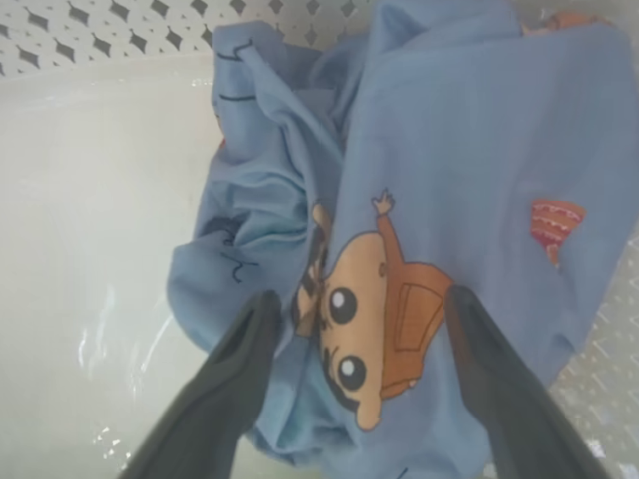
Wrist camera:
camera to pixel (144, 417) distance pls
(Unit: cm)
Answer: Approximately 20.7 cm
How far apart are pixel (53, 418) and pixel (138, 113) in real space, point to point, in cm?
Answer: Approximately 14.5 cm
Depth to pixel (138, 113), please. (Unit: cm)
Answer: Approximately 18.4 cm
